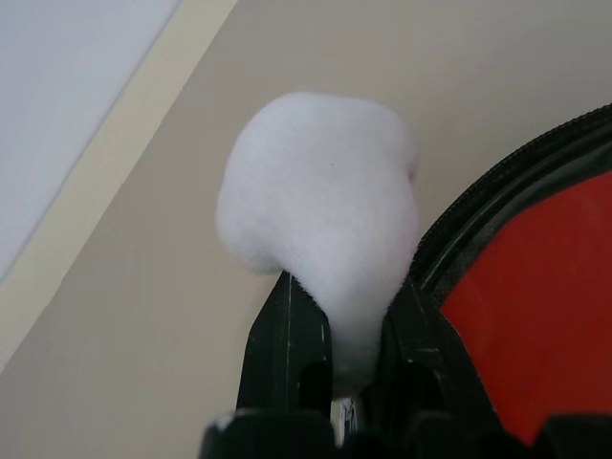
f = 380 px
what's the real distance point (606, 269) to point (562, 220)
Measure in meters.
0.018 meters.
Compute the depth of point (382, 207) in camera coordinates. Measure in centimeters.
6.6 centimeters.
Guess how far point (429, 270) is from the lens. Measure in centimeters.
12.0 centimeters.
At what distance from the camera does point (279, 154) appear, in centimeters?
7.0 centimeters.
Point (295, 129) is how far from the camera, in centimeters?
7.1 centimeters.
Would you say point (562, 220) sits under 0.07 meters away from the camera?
No.
